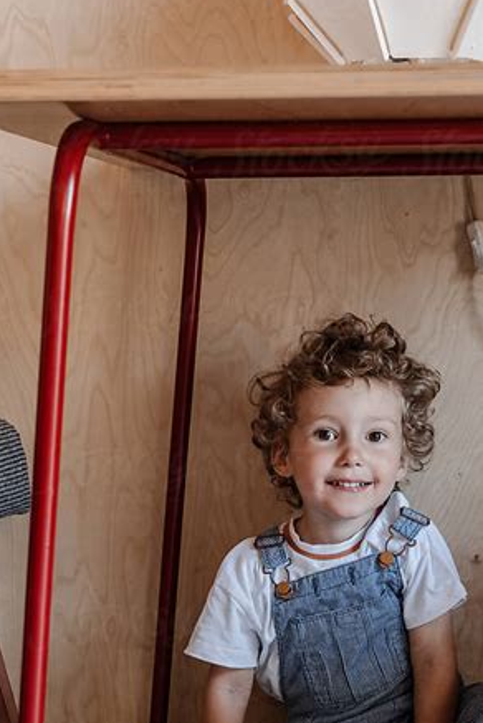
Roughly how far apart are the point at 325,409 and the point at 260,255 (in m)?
0.24

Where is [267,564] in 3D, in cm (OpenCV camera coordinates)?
(3, 21, 139)

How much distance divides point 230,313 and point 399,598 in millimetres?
376

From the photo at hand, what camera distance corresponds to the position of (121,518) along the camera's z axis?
5.08 feet

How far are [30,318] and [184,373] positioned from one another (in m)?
0.21

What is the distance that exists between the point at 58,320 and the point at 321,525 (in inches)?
18.7

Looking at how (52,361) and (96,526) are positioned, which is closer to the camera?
(52,361)

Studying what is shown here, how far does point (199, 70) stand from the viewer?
95cm

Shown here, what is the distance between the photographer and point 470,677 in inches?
59.3

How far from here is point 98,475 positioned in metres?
1.55

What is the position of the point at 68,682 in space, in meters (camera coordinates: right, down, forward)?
(-0.20, 0.37, 1.56)

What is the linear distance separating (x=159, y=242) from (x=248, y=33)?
10.0 inches

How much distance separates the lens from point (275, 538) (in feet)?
4.60

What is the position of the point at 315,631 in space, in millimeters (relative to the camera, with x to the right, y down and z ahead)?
(76, 277, 1375)

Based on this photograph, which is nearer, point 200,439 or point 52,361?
point 52,361

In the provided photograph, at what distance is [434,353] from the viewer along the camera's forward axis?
4.92ft

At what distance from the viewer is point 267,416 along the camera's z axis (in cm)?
142

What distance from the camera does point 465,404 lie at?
150 cm

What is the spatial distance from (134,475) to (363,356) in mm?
329

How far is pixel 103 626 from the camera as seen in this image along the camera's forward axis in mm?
1552
